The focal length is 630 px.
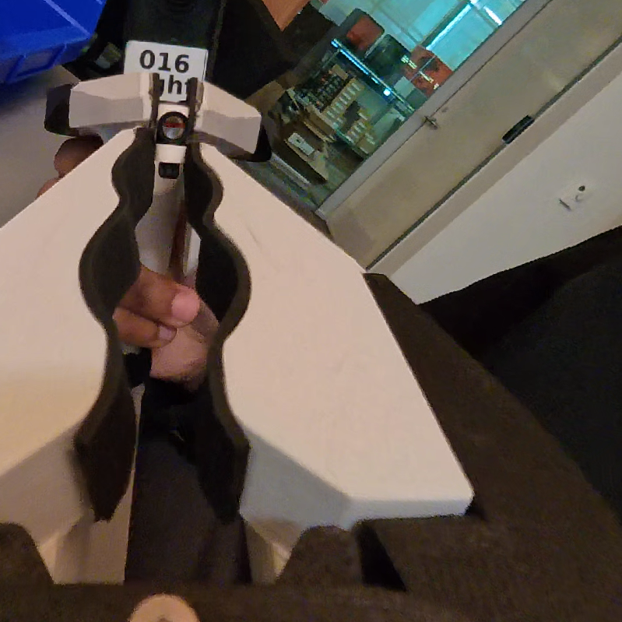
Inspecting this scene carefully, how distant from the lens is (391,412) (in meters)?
0.080

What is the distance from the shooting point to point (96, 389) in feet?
0.243

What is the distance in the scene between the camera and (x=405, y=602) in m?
0.060

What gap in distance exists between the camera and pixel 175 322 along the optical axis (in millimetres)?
260

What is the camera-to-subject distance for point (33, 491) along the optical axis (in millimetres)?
65

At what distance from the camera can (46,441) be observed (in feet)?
0.221
